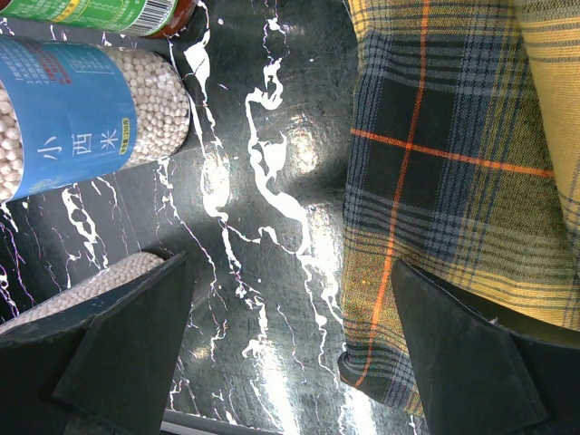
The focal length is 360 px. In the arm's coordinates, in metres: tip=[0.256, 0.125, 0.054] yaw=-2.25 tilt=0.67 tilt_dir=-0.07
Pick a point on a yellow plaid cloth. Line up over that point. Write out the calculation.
Yellow plaid cloth: at (464, 189)
Where the gripper would land: (324, 233)
Gap right in the image ≈ 0.063 m
Gap up in the image ≈ 0.035 m
Image right, in the arm's axes = (cos(yaw), sin(yaw)) = (cos(-2.25), sin(-2.25)) = (-0.628, -0.778)
Image up, in the arm's axes = (-sin(yaw), cos(yaw)) = (0.778, -0.628)
Move = gap right × image right + gap up × image up = 0.063 × (-0.628, -0.778) + 0.035 × (0.778, -0.628) = (-0.012, -0.071) m
New position = tip + move = (0.256, 0.125) + (-0.012, -0.071) = (0.244, 0.054) m
Length of the move = √((-0.012)² + (-0.071)²) = 0.072 m
Lined up before moving (within 0.02 m)? 0.072 ≥ 0.02, so no
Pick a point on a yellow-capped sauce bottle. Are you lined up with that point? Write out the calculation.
Yellow-capped sauce bottle: at (151, 18)
Where the gripper would land: (324, 233)
Gap right in the image ≈ -0.070 m
Gap up in the image ≈ 0.101 m
Image right, in the arm's axes = (cos(yaw), sin(yaw)) = (cos(-2.25), sin(-2.25)) = (-0.628, -0.778)
Image up, in the arm's axes = (-sin(yaw), cos(yaw)) = (0.778, -0.628)
Move = gap right × image right + gap up × image up = -0.070 × (-0.628, -0.778) + 0.101 × (0.778, -0.628) = (0.123, -0.009) m
New position = tip + move = (0.256, 0.125) + (0.123, -0.009) = (0.379, 0.116) m
Length of the move = √(0.123² + (-0.009)²) = 0.123 m
Lined up (within 0.02 m)? 0.123 ≥ 0.02, so no
